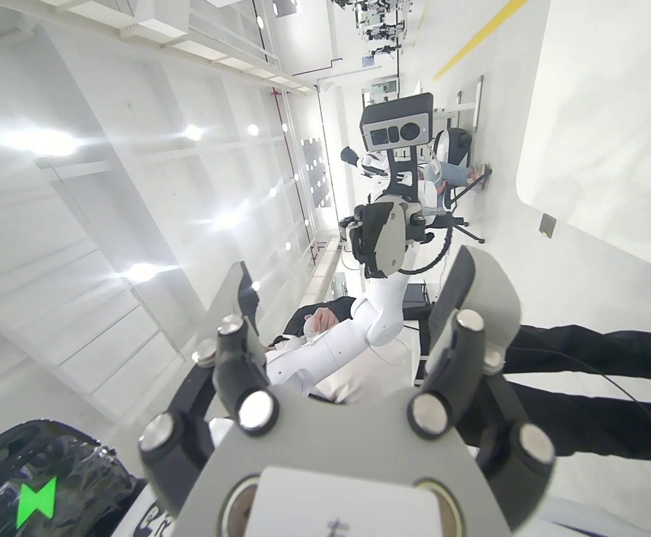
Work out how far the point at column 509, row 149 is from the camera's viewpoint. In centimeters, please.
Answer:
178.6 centimeters
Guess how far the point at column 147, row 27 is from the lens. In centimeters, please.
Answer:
375.1 centimeters
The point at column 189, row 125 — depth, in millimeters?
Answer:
4607 millimeters
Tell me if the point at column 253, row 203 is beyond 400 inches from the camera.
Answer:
no
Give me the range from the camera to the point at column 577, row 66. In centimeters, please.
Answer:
31.6 centimeters
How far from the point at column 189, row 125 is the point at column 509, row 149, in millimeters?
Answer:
5569 millimeters
